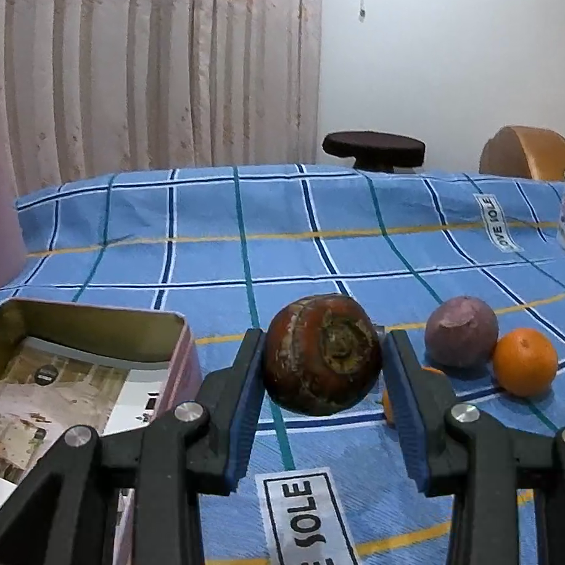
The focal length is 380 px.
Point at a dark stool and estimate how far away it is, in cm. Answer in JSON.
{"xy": [375, 148], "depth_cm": 206.4}
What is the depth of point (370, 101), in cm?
251.1
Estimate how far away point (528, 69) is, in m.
2.062
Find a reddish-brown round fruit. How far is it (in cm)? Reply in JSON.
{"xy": [322, 364], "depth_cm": 10.4}
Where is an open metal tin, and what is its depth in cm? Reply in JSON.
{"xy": [29, 324], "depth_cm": 20.4}
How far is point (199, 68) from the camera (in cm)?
138.2
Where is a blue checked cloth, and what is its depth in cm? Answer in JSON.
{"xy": [258, 237], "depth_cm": 39.5}
